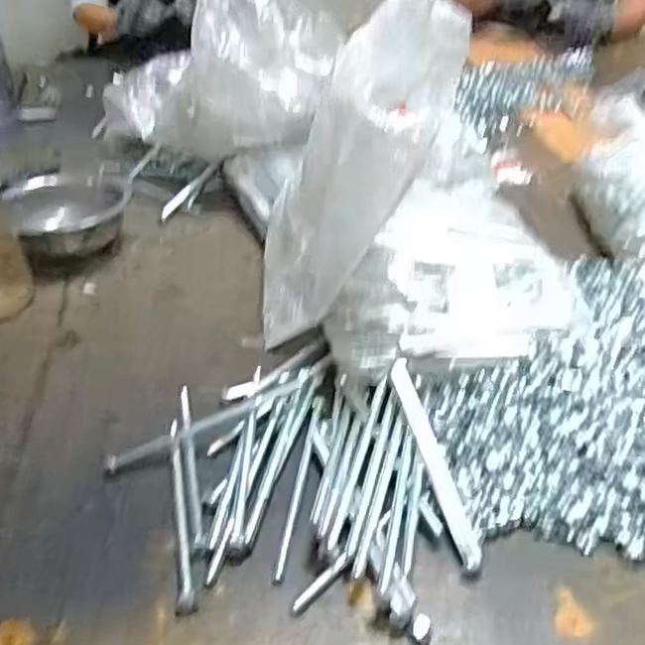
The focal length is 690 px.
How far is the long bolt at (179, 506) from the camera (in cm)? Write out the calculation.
Opposite edges: (178, 419), (184, 614)
Actual size: about 17.0 cm
Size in pixels = sqrt((184 - 178)^2 + (614 - 419)^2) = 195 px
Distance from the camera = focal length * actual size / size in pixels = 690 * 17.0 / 195 = 60.2 cm
